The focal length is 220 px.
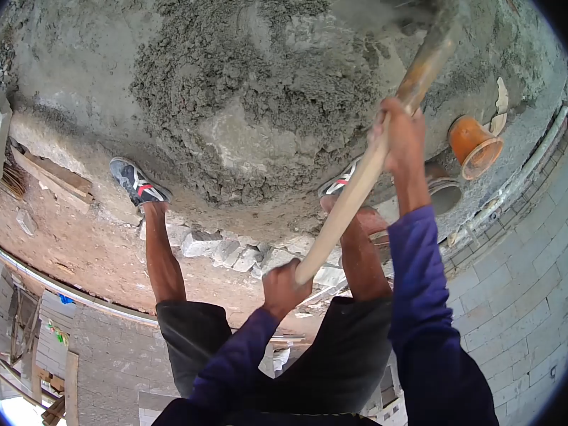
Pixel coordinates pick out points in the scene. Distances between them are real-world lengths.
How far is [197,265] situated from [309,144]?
4.167ft

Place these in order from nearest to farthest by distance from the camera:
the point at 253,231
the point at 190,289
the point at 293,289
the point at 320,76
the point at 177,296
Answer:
1. the point at 293,289
2. the point at 320,76
3. the point at 177,296
4. the point at 253,231
5. the point at 190,289

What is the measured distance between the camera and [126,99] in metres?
0.522

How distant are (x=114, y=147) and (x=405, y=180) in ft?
2.783

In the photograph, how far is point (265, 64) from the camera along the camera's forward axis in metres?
0.500

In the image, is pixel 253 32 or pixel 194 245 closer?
pixel 253 32

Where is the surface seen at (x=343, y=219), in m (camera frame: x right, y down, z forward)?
(0.095, 0.011, 0.338)

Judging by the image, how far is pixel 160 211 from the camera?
661mm

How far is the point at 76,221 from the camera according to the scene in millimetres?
969

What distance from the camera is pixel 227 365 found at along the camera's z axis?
0.304 metres

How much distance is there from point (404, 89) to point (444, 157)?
91.9 cm

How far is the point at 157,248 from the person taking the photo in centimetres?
54.6

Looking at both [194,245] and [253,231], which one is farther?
[194,245]

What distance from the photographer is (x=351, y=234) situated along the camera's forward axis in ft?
1.945

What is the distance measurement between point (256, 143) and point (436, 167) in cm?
88.7

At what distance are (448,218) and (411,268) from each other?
3.176ft

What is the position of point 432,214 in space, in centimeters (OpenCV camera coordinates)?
(20.6, 0.3, 25.2)

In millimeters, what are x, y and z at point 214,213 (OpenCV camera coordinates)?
(-277, 1, 842)

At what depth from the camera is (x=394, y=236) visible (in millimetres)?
298

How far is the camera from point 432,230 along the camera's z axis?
24.8cm

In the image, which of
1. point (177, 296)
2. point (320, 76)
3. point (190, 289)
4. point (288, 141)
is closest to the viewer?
point (320, 76)

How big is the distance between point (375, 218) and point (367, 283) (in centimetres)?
46.8

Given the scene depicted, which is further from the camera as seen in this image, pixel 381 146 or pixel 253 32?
pixel 253 32
